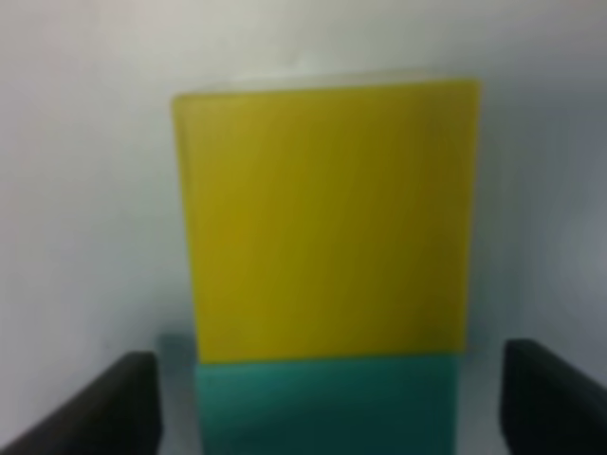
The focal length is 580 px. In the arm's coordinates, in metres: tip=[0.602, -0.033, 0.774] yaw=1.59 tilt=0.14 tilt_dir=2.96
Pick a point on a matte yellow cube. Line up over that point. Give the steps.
Matte yellow cube: pixel (327, 196)
Where the gripper would land: (317, 372)
Gap right in the image: about -0.001 m
Gap up in the image: about 0.043 m
Image right, in the arm's axes = (cos(yaw), sin(yaw)) = (cos(1.59), sin(1.59)) = (-0.019, 1.000)
Image up, in the arm's axes = (-sin(yaw), cos(yaw)) = (-1.000, -0.019)
Move = gap right * image right + gap up * image up = -0.001 * (-0.019, 1.000) + 0.043 * (-1.000, -0.019) = (-0.043, -0.002) m
New position = tip + move = (0.602, -0.033) + (-0.043, -0.002) = (0.559, -0.035) m
Distance to move = sqrt((-0.043)^2 + (-0.002)^2) = 0.043 m
Already lined up (within 0.02 m)? 0.043 >= 0.02, so no
